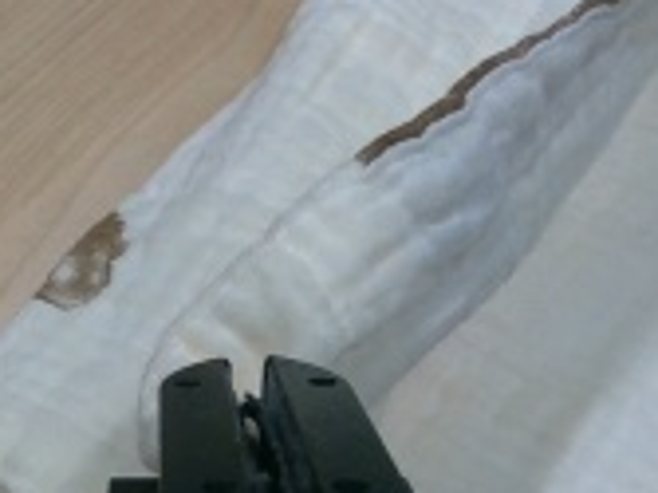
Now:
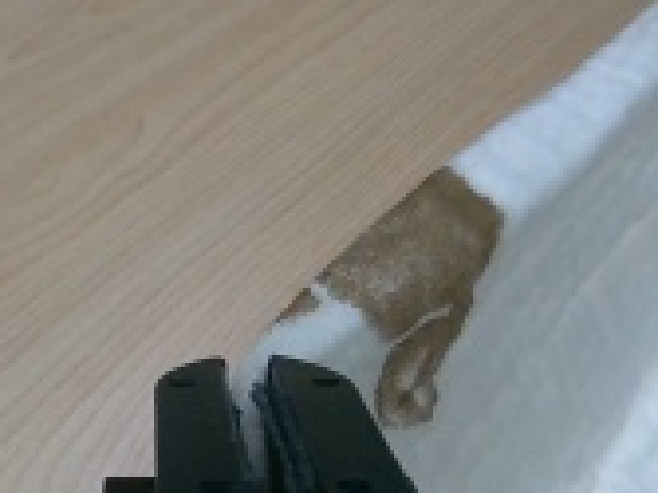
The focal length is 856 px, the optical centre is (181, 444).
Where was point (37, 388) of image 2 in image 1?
out of view
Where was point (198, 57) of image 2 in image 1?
out of view
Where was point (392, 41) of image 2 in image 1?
out of view
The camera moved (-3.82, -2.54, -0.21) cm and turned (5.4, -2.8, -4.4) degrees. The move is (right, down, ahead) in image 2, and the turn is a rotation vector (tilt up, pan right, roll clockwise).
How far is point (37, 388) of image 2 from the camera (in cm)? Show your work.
Same point in image 1: out of view, so can't triangulate
Depth by eye ≈ 22.0 cm
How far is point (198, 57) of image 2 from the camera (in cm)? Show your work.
Same point in image 1: out of view, so can't triangulate
Depth by eye ≈ 29.8 cm
